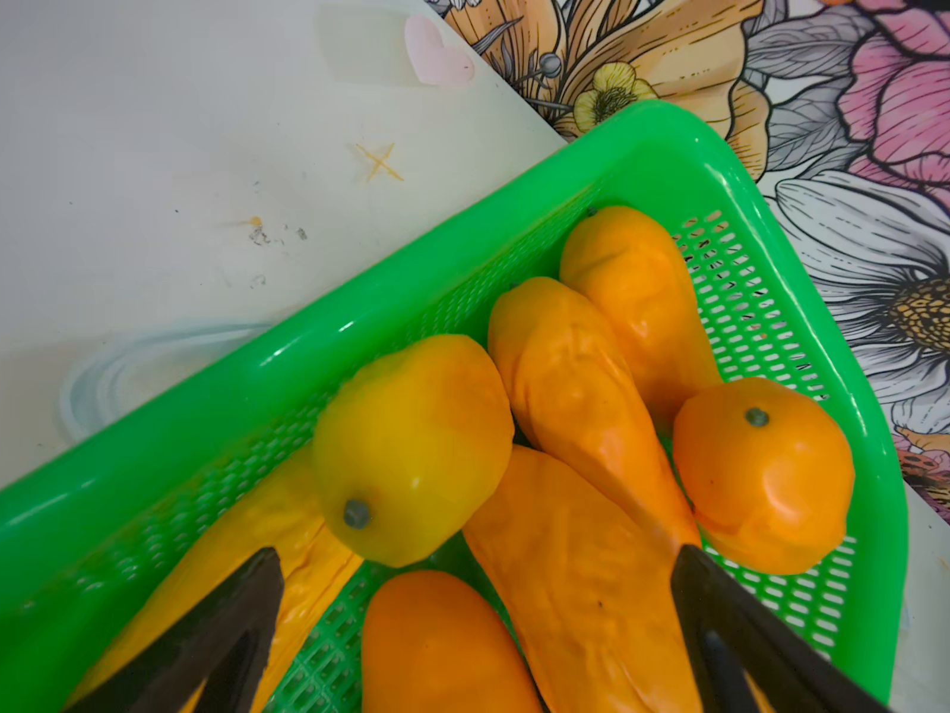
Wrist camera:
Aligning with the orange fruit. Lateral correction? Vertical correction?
2.9 centimetres right, 3.8 centimetres down.
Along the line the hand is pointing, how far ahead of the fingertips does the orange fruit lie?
2.0 centimetres.
